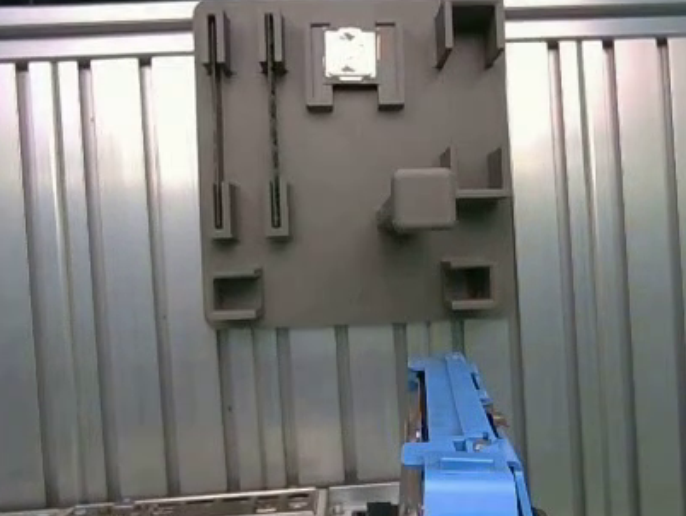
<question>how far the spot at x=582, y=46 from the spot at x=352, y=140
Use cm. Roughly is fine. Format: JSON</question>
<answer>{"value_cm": 18}</answer>
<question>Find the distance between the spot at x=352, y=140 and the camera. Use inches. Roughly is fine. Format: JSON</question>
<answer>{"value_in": 18}</answer>
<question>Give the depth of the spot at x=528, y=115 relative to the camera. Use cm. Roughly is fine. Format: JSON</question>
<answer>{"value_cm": 46}</answer>
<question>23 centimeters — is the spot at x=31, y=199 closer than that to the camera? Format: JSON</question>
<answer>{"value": false}</answer>
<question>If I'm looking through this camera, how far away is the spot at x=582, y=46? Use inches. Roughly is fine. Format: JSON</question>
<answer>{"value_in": 18}</answer>
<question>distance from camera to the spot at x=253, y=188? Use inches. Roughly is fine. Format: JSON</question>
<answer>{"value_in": 18}</answer>
